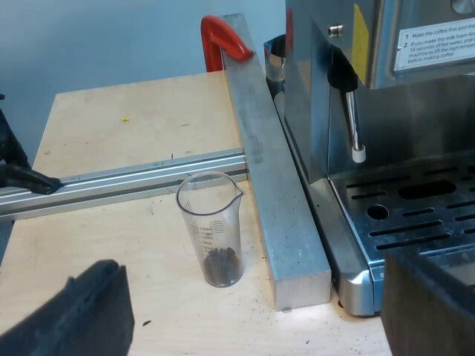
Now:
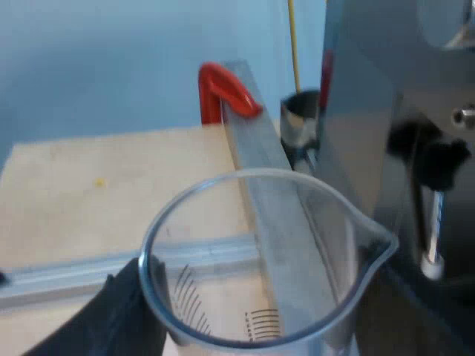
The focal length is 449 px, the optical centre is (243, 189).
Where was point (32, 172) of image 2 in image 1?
[72, 113]
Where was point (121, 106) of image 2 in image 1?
[141, 61]
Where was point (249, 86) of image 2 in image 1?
[244, 35]
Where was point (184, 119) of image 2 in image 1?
[198, 71]
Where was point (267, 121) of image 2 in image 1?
[257, 63]
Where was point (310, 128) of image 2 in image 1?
[286, 66]
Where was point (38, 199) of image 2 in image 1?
[79, 133]
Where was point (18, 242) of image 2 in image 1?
[68, 163]
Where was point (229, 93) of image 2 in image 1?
[225, 42]
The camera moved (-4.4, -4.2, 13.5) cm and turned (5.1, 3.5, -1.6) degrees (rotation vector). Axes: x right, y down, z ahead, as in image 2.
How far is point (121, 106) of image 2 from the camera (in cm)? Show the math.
Match in image 1: (141, 61)
Lens distortion: small
Corrected for the turn = (141, 61) rotated by (-5.1, -3.5, 1.6) degrees = (117, 98)
Shift in y = 98 − 106 = -8 px, too small to triangulate
Estimated depth ≈ 108.9 cm
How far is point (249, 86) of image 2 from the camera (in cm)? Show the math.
Match in image 1: (244, 35)
Lens distortion: small
Corrected for the turn = (244, 35) rotated by (-5.1, -3.5, 1.6) degrees = (221, 78)
Shift in x = 221 − 249 = -28 px
Pixels from centre = 221 − 243 = -22 px
Depth = (focal length × move right − pixels from centre × move ahead) / shift = (449 × (-4.4) − (-22) × 13.5) / (-28) = (-1975.6 − (-297)) / (-28) = -1678.6 / (-28) = 59.9 cm
